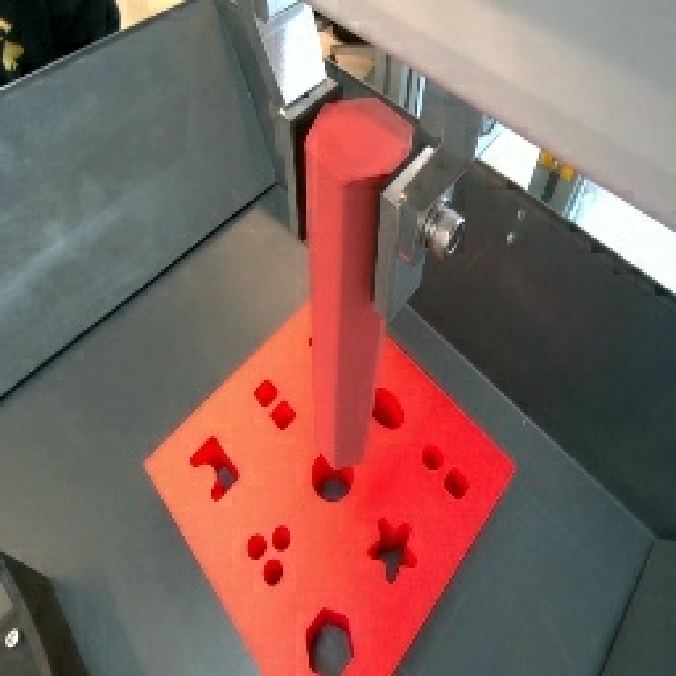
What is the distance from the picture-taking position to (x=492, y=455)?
355mm

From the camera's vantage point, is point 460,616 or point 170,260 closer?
point 460,616

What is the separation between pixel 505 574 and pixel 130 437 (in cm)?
37.1

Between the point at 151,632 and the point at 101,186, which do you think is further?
the point at 101,186

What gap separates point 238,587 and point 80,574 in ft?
0.525

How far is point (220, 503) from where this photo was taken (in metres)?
0.338

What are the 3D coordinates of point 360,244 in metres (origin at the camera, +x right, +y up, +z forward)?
(0.009, 0.021, 0.125)

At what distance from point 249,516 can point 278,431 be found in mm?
60

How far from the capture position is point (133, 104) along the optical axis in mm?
490

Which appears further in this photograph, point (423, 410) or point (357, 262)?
point (423, 410)

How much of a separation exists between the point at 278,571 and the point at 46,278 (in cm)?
35.6

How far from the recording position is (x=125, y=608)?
13.66 inches

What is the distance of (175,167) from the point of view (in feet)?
1.704

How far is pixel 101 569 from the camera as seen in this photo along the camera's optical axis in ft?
1.184

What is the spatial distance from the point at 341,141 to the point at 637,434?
0.359m

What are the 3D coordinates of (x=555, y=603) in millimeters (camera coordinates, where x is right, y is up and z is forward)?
(192, -170, 348)

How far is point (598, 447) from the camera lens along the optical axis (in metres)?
0.380

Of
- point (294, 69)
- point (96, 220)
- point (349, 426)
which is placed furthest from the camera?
point (96, 220)

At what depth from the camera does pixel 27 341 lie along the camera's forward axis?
1.465 ft

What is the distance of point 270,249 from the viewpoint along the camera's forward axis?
53.7cm

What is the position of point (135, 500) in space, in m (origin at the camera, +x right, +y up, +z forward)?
(-0.184, -0.116, 0.388)

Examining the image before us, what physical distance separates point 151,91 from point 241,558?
0.426 metres

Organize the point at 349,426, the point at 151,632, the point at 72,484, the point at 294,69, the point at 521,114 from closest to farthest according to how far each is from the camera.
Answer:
the point at 521,114, the point at 294,69, the point at 349,426, the point at 151,632, the point at 72,484
